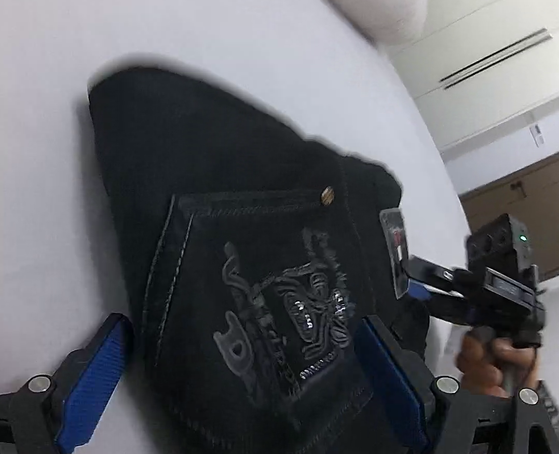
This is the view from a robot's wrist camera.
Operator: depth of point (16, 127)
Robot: 10.6cm
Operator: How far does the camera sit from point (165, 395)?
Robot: 10.3cm
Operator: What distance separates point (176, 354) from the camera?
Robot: 10.5cm
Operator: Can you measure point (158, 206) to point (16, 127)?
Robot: 8.4cm
